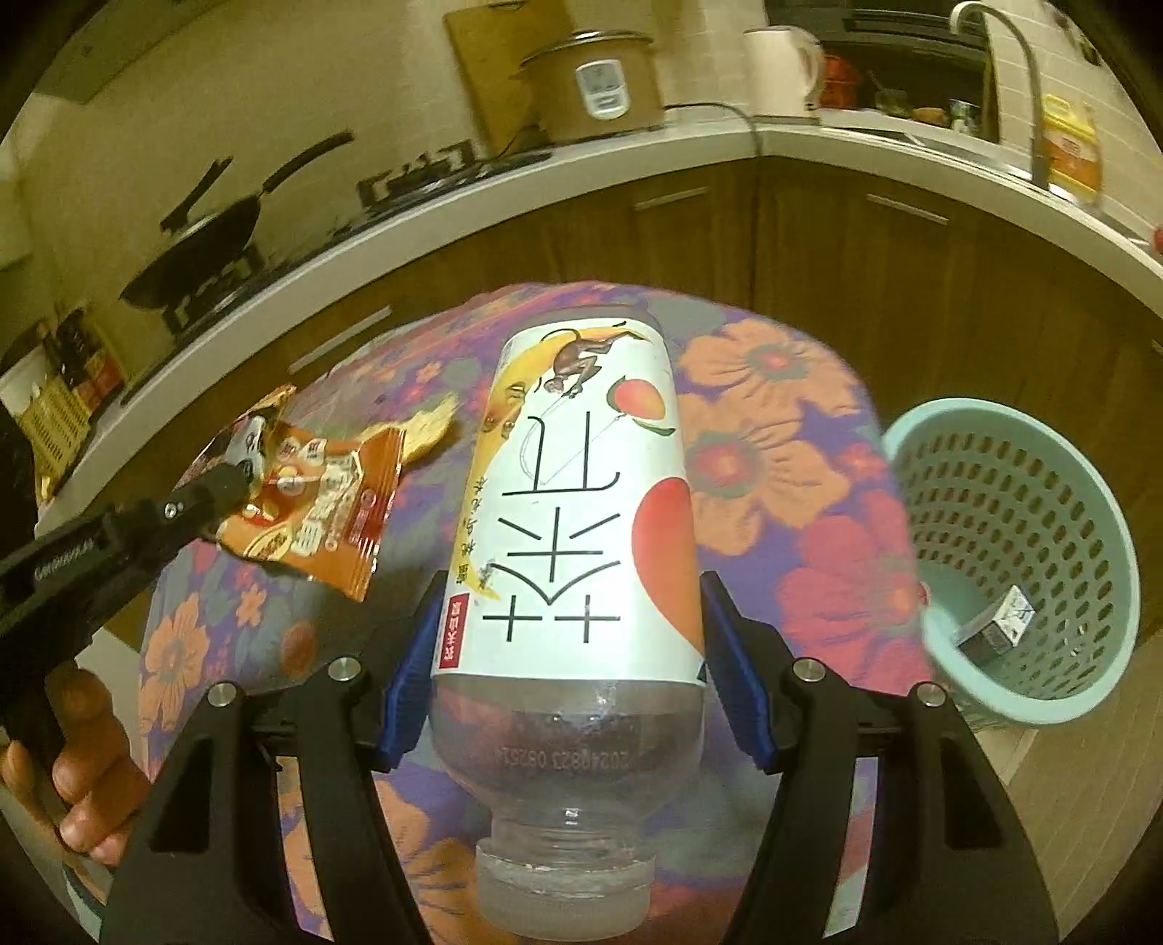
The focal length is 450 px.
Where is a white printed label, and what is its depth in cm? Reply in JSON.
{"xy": [575, 569], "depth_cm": 8.7}
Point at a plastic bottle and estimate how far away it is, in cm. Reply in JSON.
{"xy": [567, 667], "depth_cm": 7.5}
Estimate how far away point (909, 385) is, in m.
0.629
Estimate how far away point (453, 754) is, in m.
0.074
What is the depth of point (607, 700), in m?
0.072
